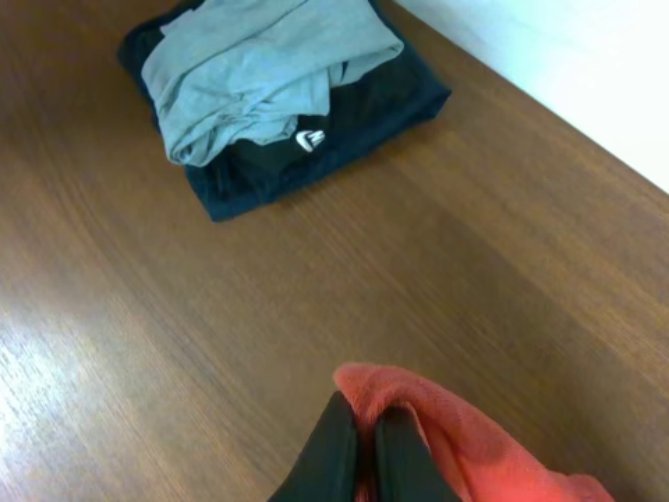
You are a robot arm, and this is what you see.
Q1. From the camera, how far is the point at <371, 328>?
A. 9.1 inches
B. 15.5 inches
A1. B

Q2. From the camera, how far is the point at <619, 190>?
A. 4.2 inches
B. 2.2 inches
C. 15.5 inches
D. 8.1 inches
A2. C

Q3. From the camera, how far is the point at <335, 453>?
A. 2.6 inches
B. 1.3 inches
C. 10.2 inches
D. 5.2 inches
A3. A

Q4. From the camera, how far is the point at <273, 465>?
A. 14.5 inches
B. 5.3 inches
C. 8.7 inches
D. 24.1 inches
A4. A

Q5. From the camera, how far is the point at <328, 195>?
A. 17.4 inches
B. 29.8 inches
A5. A

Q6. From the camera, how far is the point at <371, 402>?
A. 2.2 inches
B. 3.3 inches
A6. B

